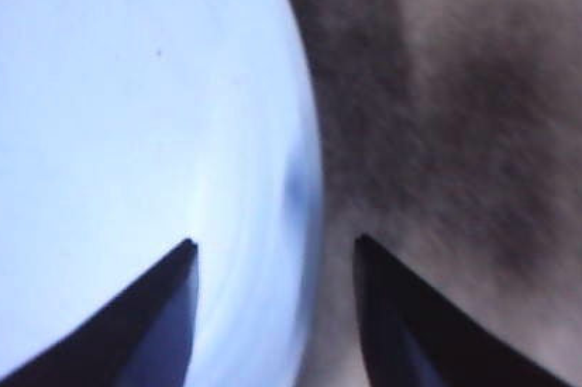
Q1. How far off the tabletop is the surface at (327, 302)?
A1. 0.0cm.

